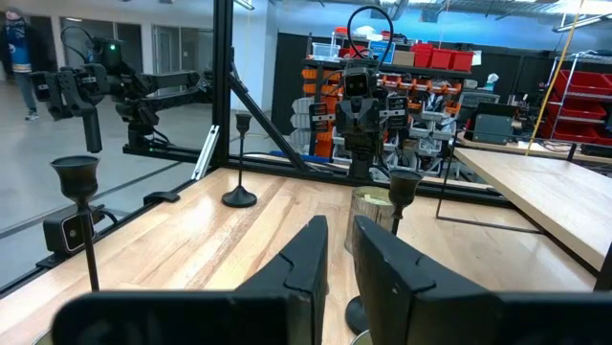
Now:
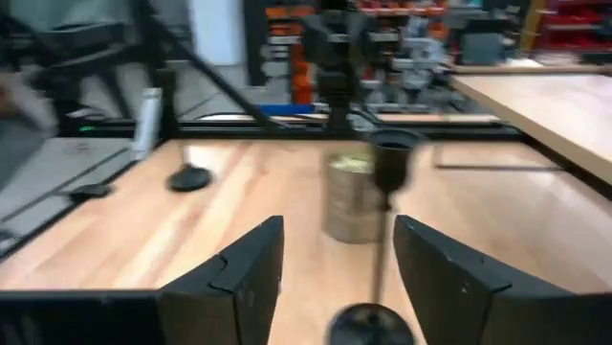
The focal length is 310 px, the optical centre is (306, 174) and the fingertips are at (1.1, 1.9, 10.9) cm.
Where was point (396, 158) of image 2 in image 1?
[407, 183]
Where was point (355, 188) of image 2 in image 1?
[372, 215]
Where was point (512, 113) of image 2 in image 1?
[497, 182]
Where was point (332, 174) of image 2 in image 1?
[355, 204]
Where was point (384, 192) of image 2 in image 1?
[398, 205]
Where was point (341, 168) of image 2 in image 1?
[364, 200]
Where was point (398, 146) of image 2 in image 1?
[407, 177]
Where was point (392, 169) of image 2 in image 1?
[404, 192]
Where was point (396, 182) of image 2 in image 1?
[405, 200]
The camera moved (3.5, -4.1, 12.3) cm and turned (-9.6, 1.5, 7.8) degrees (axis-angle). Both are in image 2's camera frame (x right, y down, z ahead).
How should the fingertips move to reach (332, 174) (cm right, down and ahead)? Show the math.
Same point in image 1: (355, 204)
Lens distortion: small
With the camera's turn undone = (355, 204) rotated by (9.6, -1.5, -7.8) degrees = (347, 146)
Disparity in y = 146 − 174 = -28 px
Pixels from centre = 146 − 174 = -28 px
Depth = (focal length × move down − pixels from centre × move ahead) ÷ disparity = (310 × (-4.1) − (-28) × 12.3) ÷ (-28) = (-1271 − (-344.4)) ÷ (-28) = -926.6 ÷ (-28) = 33.1 cm
Right of the camera = (x − centre x) × depth ÷ focal length = (332 − 306) × 33.1 ÷ 310 = 2.8 cm
Down from the camera = (y − centre y) × depth ÷ focal length = (174 − 174) × 33.1 ÷ 310 = 0.0 cm
From the fingertips = (right, down, depth) − fingertips = (2.8, 0.0, 33.1) − (1.1, 1.9, 10.9) = (1.7, -1.9, 22.2) cm
Between the fingers? no
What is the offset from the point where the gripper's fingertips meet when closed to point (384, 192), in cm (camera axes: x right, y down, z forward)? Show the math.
Same point in image 1: (398, 205)
Lens distortion: small
With the camera's turn undone = (398, 205) rotated by (9.6, -1.5, -7.8) degrees = (389, 141)
Disparity in y = 141 − 192 = -51 px
Pixels from centre = 141 − 174 = -33 px
Depth = (focal length × move down − pixels from centre × move ahead) ÷ disparity = (310 × (-4.1) − (-33) × 12.3) ÷ (-51) = (-1271 − (-405.9)) ÷ (-51) = -865.1 ÷ (-51) = 17.0 cm
Right of the camera = (x − centre x) × depth ÷ focal length = (384 − 306) × 17.0 ÷ 310 = 4.3 cm
Down from the camera = (y − centre y) × depth ÷ focal length = (192 − 174) × 17.0 ÷ 310 = 1.0 cm
From the fingertips = (right, down, depth) − fingertips = (4.3, 1.0, 17.0) − (1.1, 1.9, 10.9) = (3.2, -0.9, 6.1) cm
Between the fingers? no
